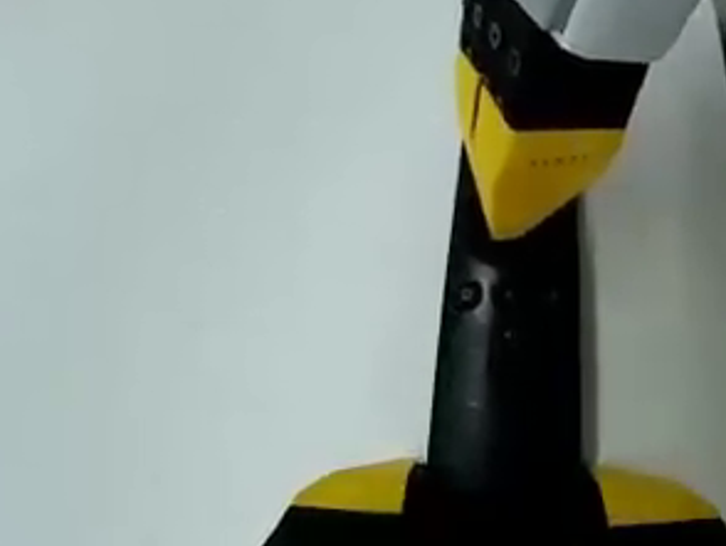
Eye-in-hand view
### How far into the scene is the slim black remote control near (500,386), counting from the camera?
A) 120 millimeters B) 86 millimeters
A

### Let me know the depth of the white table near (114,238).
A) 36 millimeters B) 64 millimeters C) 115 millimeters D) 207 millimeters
D

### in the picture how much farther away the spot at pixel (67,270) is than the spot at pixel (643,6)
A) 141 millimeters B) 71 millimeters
A

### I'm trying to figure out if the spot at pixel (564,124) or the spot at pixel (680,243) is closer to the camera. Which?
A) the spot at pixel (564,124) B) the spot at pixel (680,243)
A

